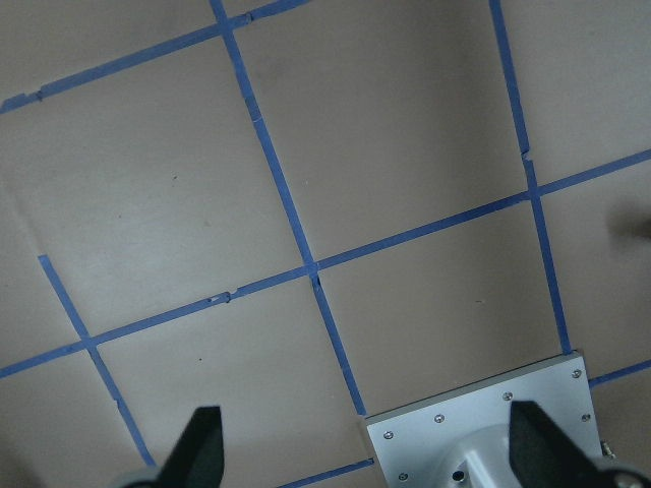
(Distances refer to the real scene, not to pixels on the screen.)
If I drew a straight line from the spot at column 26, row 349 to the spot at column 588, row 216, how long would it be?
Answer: The actual distance between the spot at column 26, row 349 and the spot at column 588, row 216 is close to 60.6 cm.
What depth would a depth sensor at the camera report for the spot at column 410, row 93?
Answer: In this image, the depth of the spot at column 410, row 93 is roughly 44.7 cm.
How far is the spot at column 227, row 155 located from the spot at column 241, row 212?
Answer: A string stretched from the spot at column 227, row 155 to the spot at column 241, row 212 would measure 5.8 cm.
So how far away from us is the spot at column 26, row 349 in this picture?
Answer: In camera coordinates, the spot at column 26, row 349 has a depth of 49.6 cm.
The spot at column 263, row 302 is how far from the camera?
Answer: Looking through the camera, the spot at column 263, row 302 is about 49.7 cm away.
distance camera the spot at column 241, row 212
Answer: In this image, the depth of the spot at column 241, row 212 is roughly 47.0 cm.
